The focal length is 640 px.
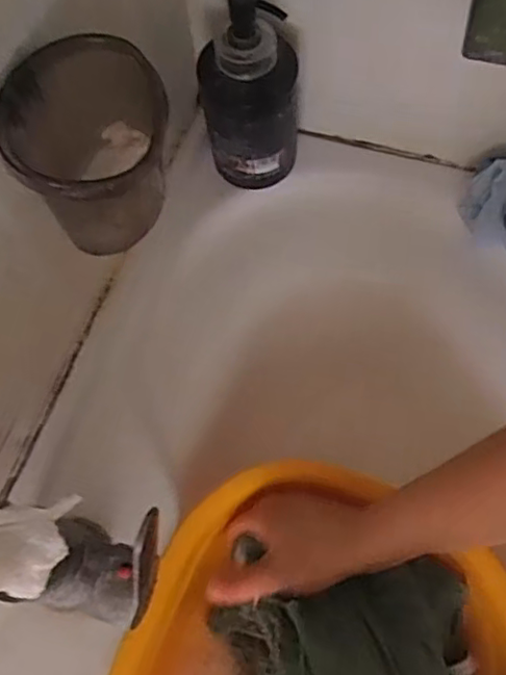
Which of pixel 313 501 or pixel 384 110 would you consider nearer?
pixel 313 501

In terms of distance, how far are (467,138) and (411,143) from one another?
5.3cm

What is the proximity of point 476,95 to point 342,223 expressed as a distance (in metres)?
0.160

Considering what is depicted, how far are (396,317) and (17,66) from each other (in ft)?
1.262

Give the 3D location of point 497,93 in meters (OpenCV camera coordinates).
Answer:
(0.198, -0.199, 0.496)

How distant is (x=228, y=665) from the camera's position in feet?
1.754

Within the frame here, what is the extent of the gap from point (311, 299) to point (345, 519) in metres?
0.232

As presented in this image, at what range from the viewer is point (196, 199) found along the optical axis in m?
0.590

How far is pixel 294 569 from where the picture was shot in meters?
0.439

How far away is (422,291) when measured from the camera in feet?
1.884

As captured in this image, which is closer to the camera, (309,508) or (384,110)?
(309,508)

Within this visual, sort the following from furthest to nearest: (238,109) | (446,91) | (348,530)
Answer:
(446,91) > (238,109) > (348,530)

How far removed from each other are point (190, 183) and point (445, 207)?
0.236 meters

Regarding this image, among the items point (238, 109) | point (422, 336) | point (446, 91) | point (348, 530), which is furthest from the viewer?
point (422, 336)

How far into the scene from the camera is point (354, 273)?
58.9 centimetres

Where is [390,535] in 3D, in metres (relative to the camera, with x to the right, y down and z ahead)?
(0.087, 0.122, 0.414)

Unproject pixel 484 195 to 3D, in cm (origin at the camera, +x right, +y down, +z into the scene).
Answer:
(20.0, -12.3, 53.6)

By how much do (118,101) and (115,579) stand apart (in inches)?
11.36

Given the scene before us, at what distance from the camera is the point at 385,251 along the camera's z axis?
57.9cm

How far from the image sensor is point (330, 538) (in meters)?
0.427

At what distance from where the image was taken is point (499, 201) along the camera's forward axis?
1.710 ft

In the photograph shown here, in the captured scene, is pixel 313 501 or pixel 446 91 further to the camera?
pixel 446 91

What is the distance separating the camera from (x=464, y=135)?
21.83 inches
